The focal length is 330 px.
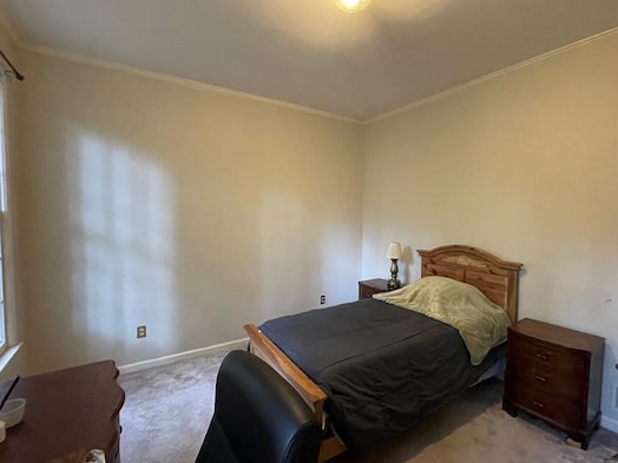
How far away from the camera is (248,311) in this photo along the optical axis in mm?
3737

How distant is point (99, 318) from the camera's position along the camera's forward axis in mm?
3038

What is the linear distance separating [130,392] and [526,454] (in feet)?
9.68

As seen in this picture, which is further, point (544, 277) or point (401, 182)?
point (401, 182)

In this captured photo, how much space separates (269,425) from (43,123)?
3.09m

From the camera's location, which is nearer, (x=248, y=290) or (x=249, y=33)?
(x=249, y=33)

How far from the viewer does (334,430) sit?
1.76m

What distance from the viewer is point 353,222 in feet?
14.5

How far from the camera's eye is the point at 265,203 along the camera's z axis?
375 cm

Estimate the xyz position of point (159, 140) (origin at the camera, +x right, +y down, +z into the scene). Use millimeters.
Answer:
(-1376, -854, 3164)

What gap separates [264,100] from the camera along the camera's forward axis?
12.0ft

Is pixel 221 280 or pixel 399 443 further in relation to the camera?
pixel 221 280

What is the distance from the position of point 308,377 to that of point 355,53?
2.36 m

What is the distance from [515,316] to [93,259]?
367 cm

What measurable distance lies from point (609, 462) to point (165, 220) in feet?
12.4

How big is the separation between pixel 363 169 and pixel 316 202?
905 mm

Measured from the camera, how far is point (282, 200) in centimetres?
386

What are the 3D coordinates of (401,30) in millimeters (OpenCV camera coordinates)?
(640, -1383, 2157)

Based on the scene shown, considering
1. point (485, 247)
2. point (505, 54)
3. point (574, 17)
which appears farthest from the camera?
point (485, 247)

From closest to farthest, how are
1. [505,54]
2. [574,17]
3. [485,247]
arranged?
[574,17], [505,54], [485,247]

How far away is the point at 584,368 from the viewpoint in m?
1.97

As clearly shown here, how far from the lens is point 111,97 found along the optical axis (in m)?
2.96

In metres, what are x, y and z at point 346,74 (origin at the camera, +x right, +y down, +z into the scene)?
(0.35, -1.44, 2.94)
